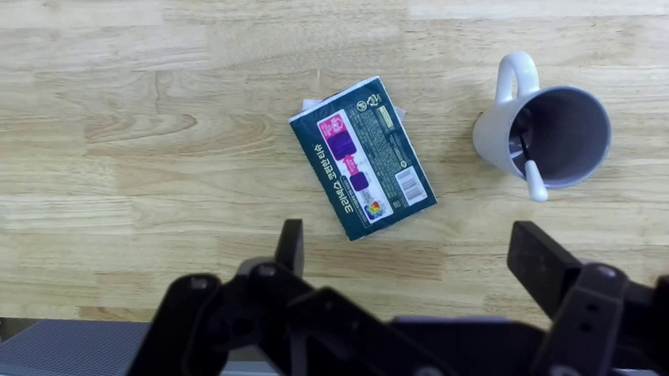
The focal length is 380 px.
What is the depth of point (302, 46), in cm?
44.1
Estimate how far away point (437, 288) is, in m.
0.48
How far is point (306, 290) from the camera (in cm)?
10.3
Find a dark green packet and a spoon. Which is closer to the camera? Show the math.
Dark green packet: at (361, 157), depth ≈ 42.6 cm
Spoon: at (535, 180), depth ≈ 29.9 cm
Compare the depths: 29.9 < 42.6
Closer to the camera: spoon
